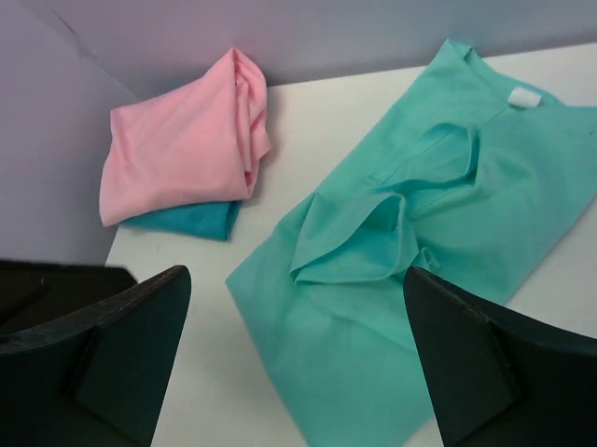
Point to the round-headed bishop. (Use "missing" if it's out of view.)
missing
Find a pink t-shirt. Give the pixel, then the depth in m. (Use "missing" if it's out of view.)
<182, 150>, 0.44 m
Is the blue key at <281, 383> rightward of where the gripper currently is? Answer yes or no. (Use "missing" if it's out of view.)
missing
